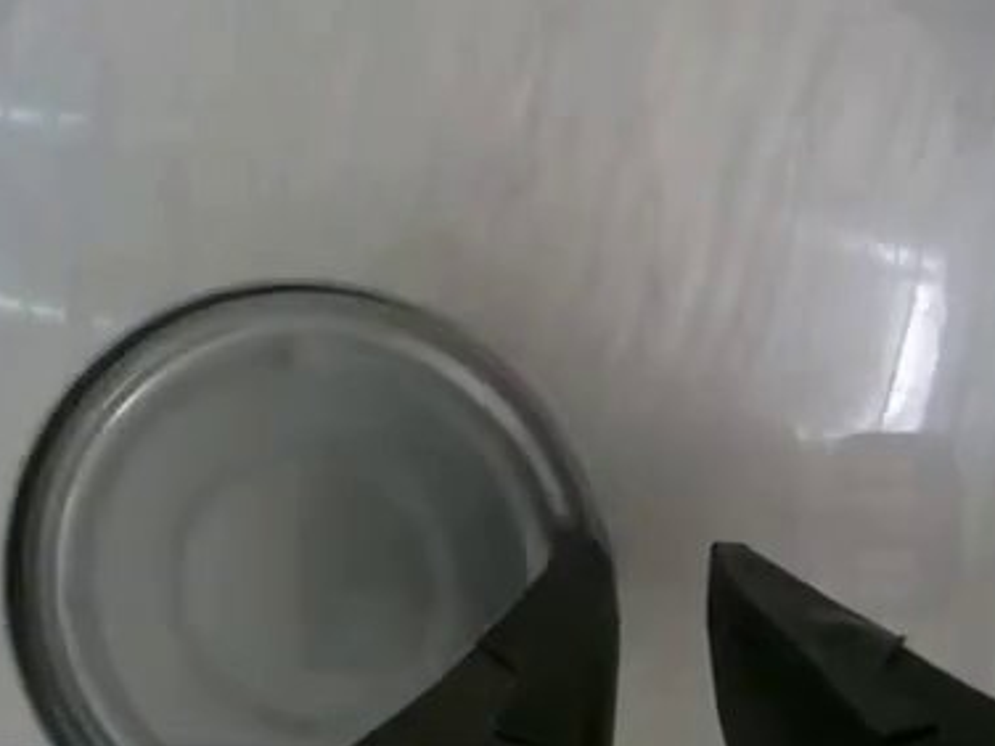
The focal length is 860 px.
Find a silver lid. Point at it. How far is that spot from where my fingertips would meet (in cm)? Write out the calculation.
Where the fingertips would meet: pixel (663, 573), depth ≈ 10.9 cm
Silver lid: pixel (300, 490), depth ≈ 14.0 cm
Forward = object depth - fingertip depth = 14.0 - 10.9 = 3.1 cm
Right of the fingertips ≈ -5.6 cm
Down from the fingertips ≈ -0.8 cm
Distance = √(forward² + right² + down²) = √(3.1² + (-5.6)² + (-0.8)²) = 6.5 cm
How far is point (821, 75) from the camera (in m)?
0.140
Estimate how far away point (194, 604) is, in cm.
14.0
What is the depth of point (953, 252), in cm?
14.0
